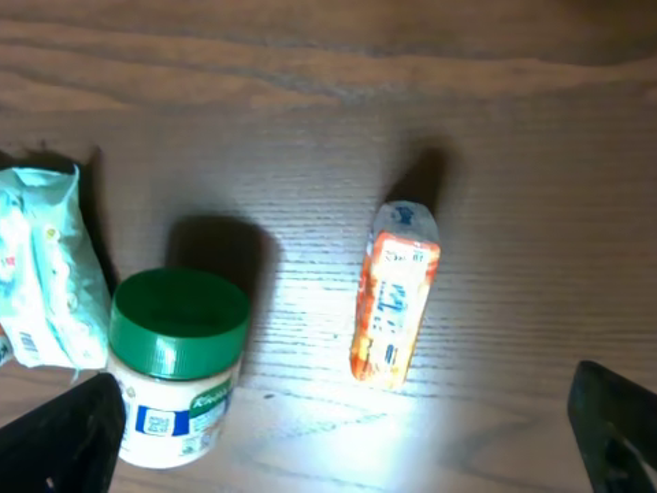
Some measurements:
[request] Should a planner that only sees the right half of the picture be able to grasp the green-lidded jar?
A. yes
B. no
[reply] B
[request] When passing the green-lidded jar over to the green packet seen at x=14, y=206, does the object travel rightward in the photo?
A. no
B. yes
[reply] A
